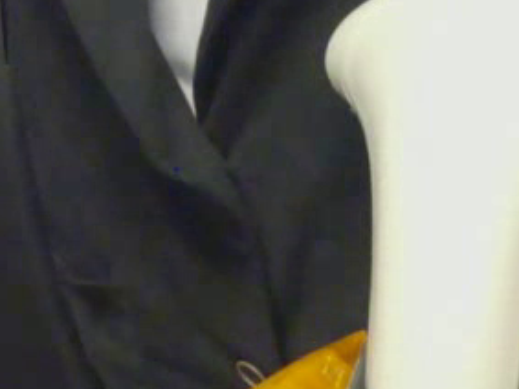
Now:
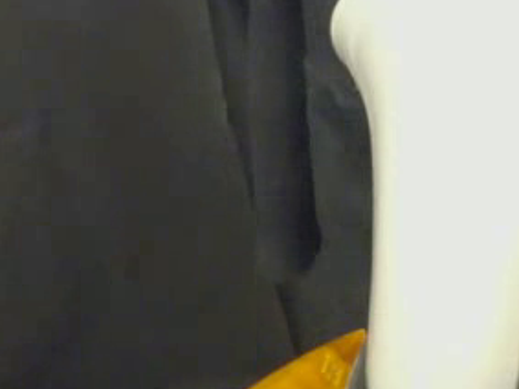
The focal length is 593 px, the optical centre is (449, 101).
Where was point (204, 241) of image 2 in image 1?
[68, 384]
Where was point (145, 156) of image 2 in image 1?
[0, 309]
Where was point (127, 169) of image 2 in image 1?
out of view
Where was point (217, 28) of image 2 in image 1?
[44, 191]
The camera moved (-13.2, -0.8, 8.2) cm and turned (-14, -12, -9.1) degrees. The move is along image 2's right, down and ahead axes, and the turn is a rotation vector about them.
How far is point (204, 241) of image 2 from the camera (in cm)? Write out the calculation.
In image 1: (68, 384)
Lens distortion: too large to triangulate
Depth ≈ 80.8 cm
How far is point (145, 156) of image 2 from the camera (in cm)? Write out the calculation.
In image 1: (0, 309)
Lens distortion: too large to triangulate
Depth ≈ 70.3 cm
